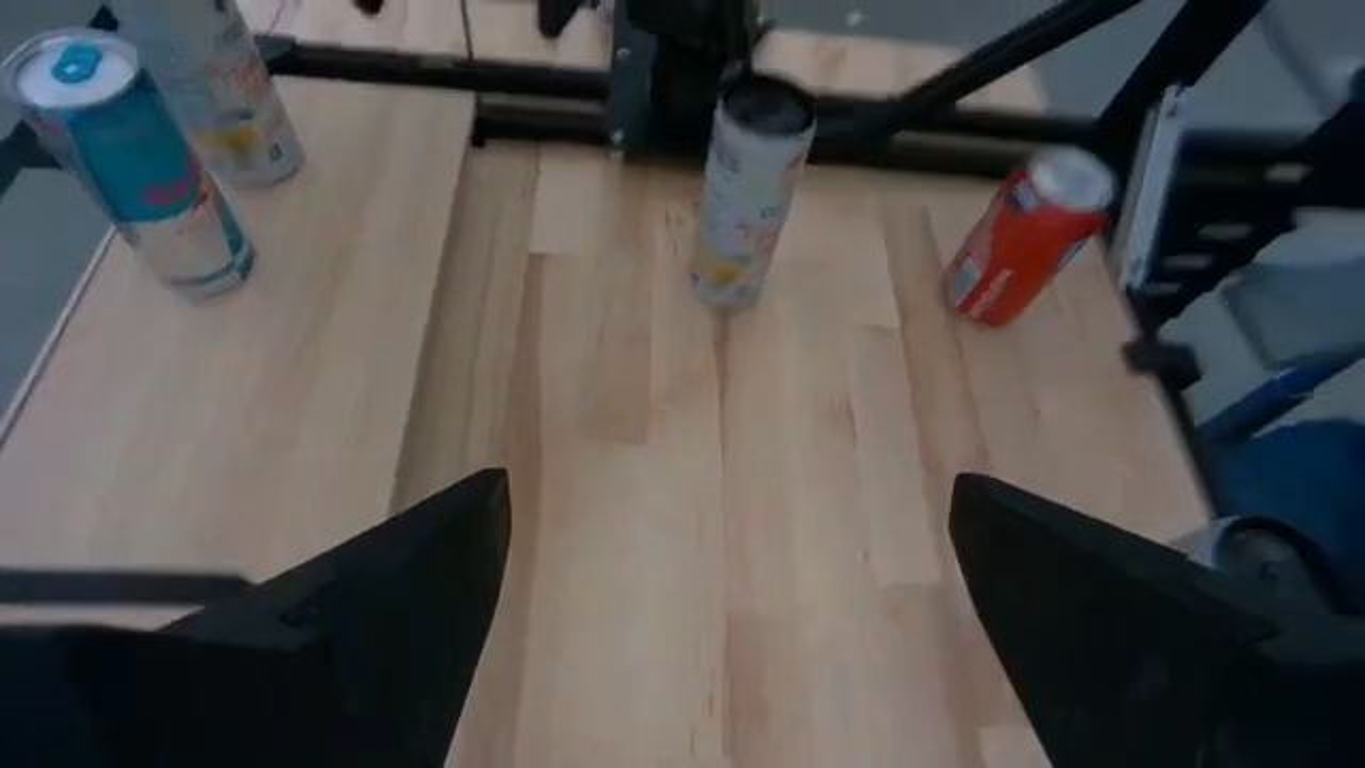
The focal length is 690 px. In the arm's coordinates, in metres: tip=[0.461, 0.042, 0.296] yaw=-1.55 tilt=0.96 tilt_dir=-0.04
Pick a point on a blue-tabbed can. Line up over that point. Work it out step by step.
Blue-tabbed can: at (82, 92)
Spot straight below the gripper: (658, 757)
Gap right in the image ≈ -0.269 m
Gap up in the image ≈ 0.230 m
Image right, in the arm's axes = (cos(yaw), sin(yaw)) = (cos(-1.55), sin(-1.55)) = (0.021, -1.000)
Image up, in the arm's axes = (-sin(yaw), cos(yaw)) = (1.000, 0.021)
Move = gap right × image right + gap up × image up = -0.269 × (0.021, -1.000) + 0.230 × (1.000, 0.021) = (0.224, 0.274) m
Goal = tip + move = (0.461, 0.042) + (0.224, 0.274) = (0.685, 0.316) m
Distance to move = √(0.224² + 0.274²) = 0.354 m
Lined up before the move (within 0.02 m)? 0.354 ≥ 0.02, so no
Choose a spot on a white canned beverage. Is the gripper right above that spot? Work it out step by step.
White canned beverage: at (764, 109)
Spot straight below the gripper: (658, 757)
Gap right in the image ≈ 0.042 m
Gap up in the image ≈ 0.298 m
Image right, in the arm's axes = (cos(yaw), sin(yaw)) = (cos(-1.55), sin(-1.55)) = (0.021, -1.000)
Image up, in the arm's axes = (-sin(yaw), cos(yaw)) = (1.000, 0.021)
Move = gap right × image right + gap up × image up = 0.042 × (0.021, -1.000) + 0.298 × (1.000, 0.021) = (0.299, -0.036) m
Goal = tip + move = (0.461, 0.042) + (0.299, -0.036) = (0.760, 0.006) m
Distance to move = √(0.299² + (-0.036)²) = 0.301 m
Lined up (within 0.02 m)? 0.301 ≥ 0.02, so no
